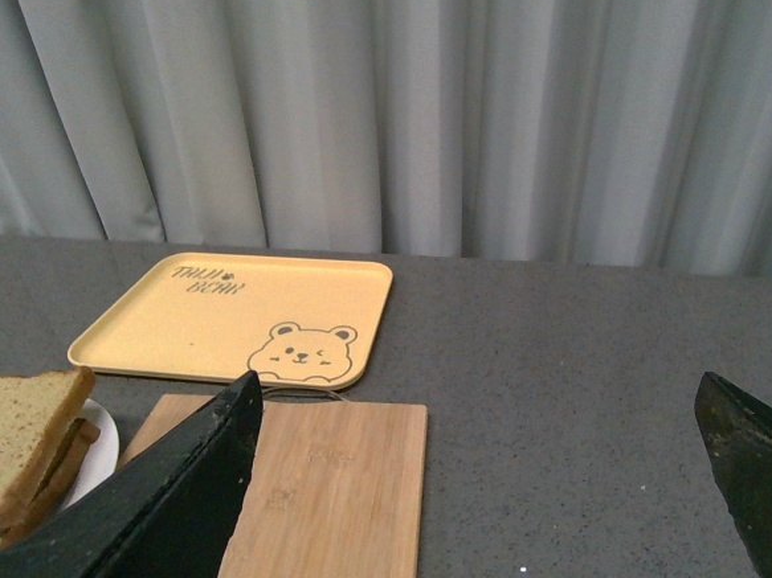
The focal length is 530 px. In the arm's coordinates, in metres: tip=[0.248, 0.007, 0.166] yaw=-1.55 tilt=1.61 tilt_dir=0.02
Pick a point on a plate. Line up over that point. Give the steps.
Plate: pixel (102, 443)
Where the gripper would land: below the picture
Gap right in the picture ~ -0.268 m
Gap up in the picture ~ 0.223 m
Picture right, in the arm's axes = (cos(yaw), sin(yaw)) = (cos(-1.55), sin(-1.55)) = (0.021, -1.000)
Picture up, in the arm's axes = (-sin(yaw), cos(yaw)) = (1.000, 0.021)
Move = gap right * picture right + gap up * picture up = -0.268 * (0.021, -1.000) + 0.223 * (1.000, 0.021) = (0.217, 0.273) m
New position = tip + move = (0.248, 0.007) + (0.217, 0.273) = (0.465, 0.280) m
Length of the move = sqrt(0.217**2 + 0.273**2) = 0.349 m
Lined up before the move (within 0.02 m)? 0.349 >= 0.02, so no
